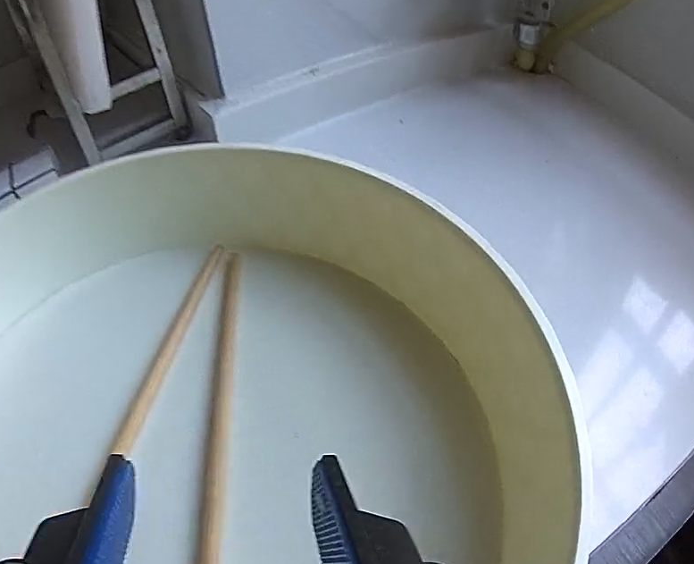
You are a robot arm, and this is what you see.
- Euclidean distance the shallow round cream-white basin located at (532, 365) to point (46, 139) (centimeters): 41.3
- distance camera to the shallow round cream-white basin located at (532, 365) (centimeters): 18.6
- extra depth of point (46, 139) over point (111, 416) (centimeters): 19.1
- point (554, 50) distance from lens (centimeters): 43.3
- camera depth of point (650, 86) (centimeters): 38.5
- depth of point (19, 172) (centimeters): 32.9
